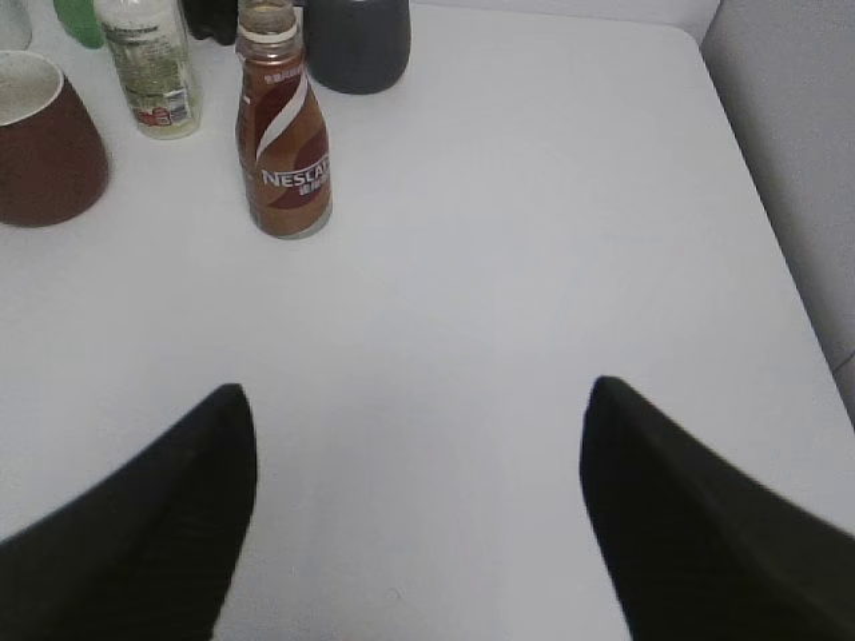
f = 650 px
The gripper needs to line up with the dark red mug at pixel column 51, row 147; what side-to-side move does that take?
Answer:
left: 21.6 cm
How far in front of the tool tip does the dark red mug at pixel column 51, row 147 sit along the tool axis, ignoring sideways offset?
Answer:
about 30.2 cm
